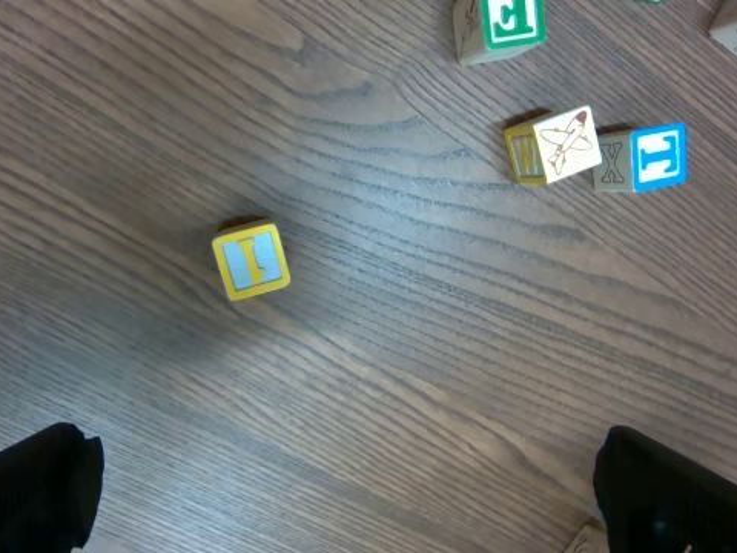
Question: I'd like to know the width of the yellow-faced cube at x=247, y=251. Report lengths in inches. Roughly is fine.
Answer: Around 1 inch across.

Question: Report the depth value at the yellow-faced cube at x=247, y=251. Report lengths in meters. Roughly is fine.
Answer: 0.22 meters.

